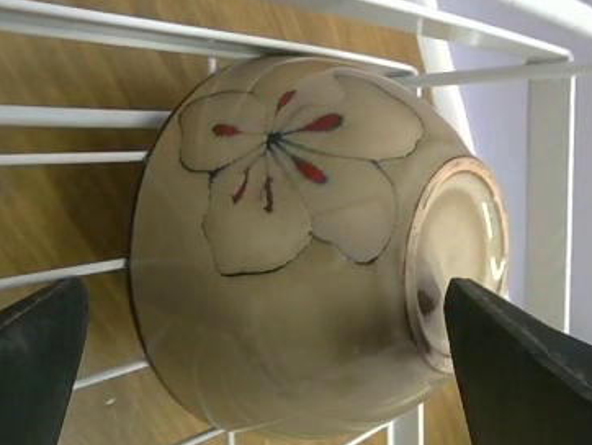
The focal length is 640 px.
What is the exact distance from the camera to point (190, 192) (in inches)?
5.78

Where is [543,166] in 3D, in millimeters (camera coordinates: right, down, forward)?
(78, -18, 203)

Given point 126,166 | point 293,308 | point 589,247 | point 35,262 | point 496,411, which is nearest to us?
point 496,411

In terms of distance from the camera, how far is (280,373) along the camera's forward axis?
0.146 m

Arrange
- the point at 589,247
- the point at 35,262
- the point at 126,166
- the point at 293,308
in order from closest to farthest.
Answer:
the point at 293,308 < the point at 35,262 < the point at 126,166 < the point at 589,247

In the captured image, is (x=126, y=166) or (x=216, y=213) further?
(x=126, y=166)

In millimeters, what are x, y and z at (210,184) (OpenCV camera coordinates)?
(-20, -9, 145)

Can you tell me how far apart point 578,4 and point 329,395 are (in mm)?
95

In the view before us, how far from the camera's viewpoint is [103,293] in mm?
203

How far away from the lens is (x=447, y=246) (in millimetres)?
156

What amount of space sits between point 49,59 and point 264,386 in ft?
0.371

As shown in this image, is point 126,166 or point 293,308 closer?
point 293,308

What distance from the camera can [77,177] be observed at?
0.639ft

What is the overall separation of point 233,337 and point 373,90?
6.9 cm

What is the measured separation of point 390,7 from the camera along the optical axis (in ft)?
0.423

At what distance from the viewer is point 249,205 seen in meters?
0.142

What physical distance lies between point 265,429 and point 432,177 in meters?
0.075

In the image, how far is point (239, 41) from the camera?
0.166 metres

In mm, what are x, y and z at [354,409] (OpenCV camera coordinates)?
(14, 44, 152)

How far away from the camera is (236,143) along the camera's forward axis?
147mm

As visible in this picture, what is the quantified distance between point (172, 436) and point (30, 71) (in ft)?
0.431

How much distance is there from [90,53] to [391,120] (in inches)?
3.92

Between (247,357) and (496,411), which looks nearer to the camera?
(496,411)
